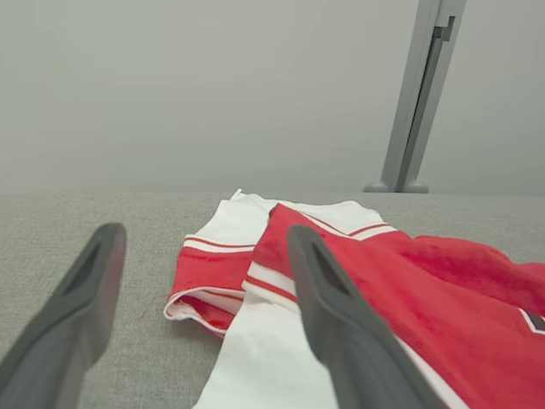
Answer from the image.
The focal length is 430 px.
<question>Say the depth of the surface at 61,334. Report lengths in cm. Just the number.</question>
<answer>6.8</answer>
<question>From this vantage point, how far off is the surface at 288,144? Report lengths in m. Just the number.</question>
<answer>0.701</answer>
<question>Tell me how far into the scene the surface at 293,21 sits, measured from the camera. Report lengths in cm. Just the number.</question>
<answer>61.3</answer>
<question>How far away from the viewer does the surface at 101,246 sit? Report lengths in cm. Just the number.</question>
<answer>8.8</answer>
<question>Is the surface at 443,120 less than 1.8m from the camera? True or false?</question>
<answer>true</answer>
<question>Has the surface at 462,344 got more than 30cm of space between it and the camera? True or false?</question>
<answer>false</answer>
